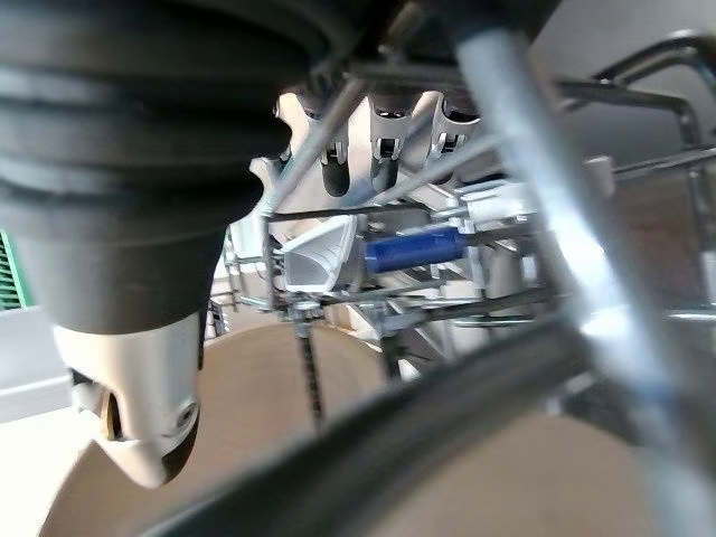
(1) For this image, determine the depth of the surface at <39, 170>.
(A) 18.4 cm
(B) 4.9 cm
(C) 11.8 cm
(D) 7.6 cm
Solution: B
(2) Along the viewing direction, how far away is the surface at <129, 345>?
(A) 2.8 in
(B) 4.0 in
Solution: A
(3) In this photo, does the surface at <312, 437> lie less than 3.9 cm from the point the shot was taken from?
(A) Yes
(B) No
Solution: B
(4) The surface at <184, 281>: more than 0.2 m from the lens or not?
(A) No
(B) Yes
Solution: A
